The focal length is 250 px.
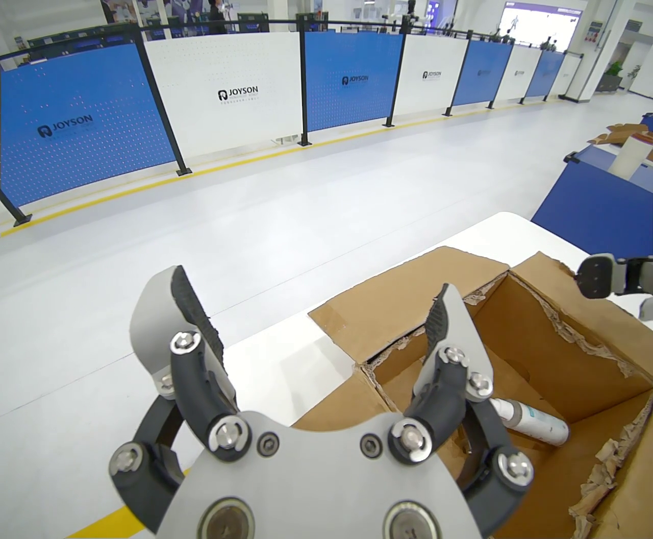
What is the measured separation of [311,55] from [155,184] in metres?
2.014

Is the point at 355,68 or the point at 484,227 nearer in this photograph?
the point at 484,227

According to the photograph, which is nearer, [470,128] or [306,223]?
[306,223]

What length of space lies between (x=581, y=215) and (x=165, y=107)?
281.7cm

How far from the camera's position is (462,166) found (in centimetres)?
258.8

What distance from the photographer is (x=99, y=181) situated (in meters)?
2.041

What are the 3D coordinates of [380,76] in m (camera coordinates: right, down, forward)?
(0.794, -2.485, 2.952)

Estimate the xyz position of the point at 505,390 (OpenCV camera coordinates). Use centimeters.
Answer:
(32.3, 19.8, 39.9)

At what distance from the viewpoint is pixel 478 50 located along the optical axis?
11.269 ft

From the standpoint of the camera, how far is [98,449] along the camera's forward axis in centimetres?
85.9

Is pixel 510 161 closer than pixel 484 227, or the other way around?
pixel 484 227

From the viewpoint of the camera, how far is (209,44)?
6.208 ft

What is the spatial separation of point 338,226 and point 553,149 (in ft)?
11.783

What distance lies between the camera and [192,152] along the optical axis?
2.308 metres

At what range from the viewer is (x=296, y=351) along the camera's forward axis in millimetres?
442

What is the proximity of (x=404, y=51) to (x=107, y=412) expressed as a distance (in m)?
4.407

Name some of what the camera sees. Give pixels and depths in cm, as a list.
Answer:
- brown cardboard box (541, 351): 35.7 cm
- teal label (530, 421): 31.4 cm
- flat white table (284, 351): 44.2 cm

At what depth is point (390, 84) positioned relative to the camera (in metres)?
3.090
